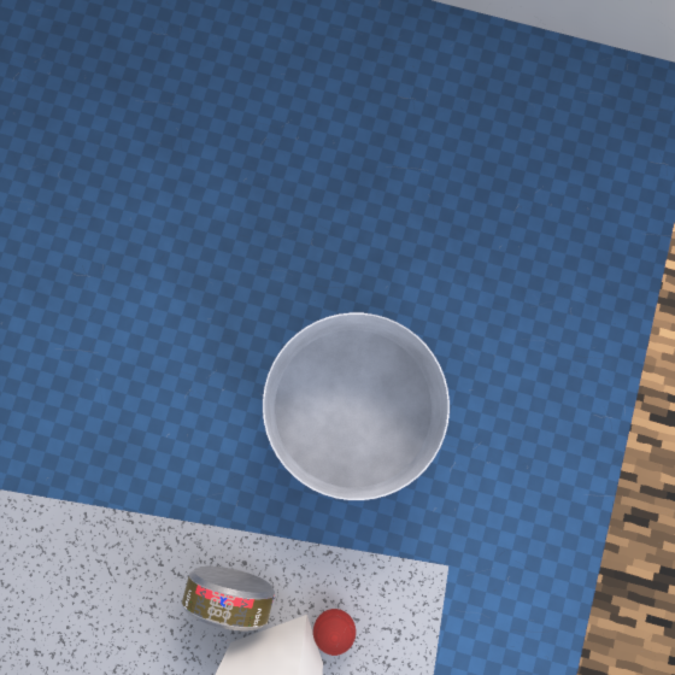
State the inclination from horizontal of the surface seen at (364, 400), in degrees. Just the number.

0

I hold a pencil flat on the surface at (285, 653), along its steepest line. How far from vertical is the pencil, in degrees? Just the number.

0

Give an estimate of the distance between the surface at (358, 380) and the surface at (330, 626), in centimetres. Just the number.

24.4

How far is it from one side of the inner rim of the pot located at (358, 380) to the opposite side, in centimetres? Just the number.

16.7

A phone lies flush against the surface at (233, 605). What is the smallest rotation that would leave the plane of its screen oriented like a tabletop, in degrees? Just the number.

13

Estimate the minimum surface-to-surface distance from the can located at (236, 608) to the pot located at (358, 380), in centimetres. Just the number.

10.8

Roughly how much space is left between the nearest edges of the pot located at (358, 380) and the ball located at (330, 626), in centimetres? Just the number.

11.6

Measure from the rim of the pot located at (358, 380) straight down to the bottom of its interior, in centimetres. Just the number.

10.3

